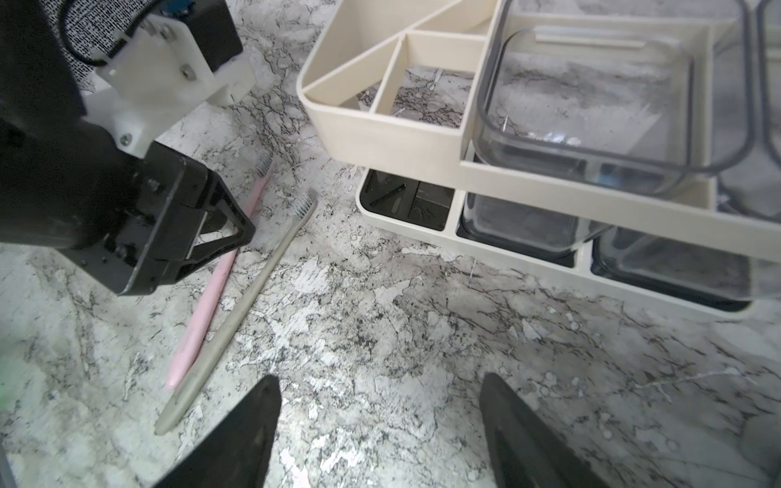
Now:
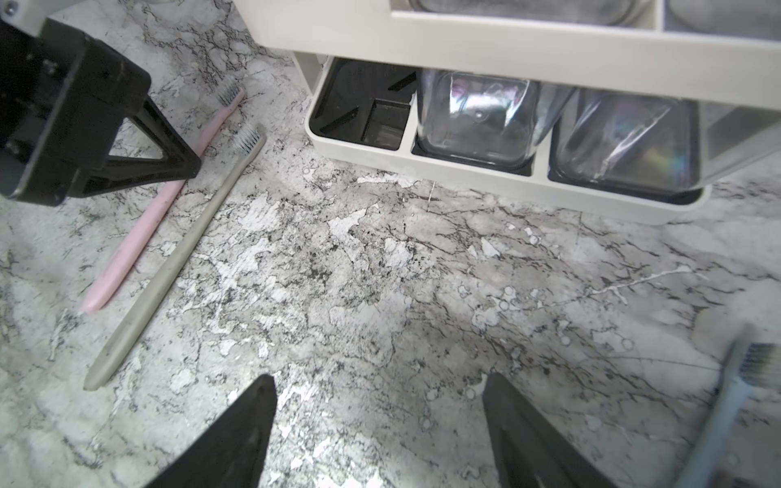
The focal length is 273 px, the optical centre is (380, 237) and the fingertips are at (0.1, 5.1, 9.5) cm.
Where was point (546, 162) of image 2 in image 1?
[589, 255]
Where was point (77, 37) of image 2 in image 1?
[176, 161]
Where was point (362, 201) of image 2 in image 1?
[406, 272]
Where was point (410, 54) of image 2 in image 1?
[472, 187]
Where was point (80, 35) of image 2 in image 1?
[179, 160]
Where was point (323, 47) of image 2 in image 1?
[390, 169]
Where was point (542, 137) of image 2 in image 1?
[586, 239]
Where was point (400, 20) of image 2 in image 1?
[467, 168]
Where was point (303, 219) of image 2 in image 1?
[350, 285]
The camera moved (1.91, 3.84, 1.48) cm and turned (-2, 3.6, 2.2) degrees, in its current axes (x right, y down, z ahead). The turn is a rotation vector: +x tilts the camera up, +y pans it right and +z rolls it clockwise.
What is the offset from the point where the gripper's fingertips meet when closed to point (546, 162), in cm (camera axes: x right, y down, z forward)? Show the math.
Same point in image 1: (589, 255)
Lens distortion: small, but non-square pixels can throw off triangulation
Depth ≈ 15.1 cm
Right of the camera ≈ 9.2 cm
Down from the camera ≈ -3.9 cm
Offset = (right, down, depth) - fingertips = (9.2, -3.9, 15.1) - (0.1, 5.1, 9.5) = (9.1, -9.0, 5.6) cm
Between the fingers? no
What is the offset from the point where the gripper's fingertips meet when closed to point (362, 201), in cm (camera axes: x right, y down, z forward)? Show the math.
Same point in image 1: (406, 272)
Lens distortion: small, but non-square pixels can throw off triangulation
Depth ≈ 18.3 cm
Right of the camera ≈ -1.2 cm
Down from the camera ≈ -2.2 cm
Offset = (right, down, depth) - fingertips = (-1.2, -2.2, 18.3) - (0.1, 5.1, 9.5) = (-1.3, -7.3, 8.8) cm
Between the fingers? no
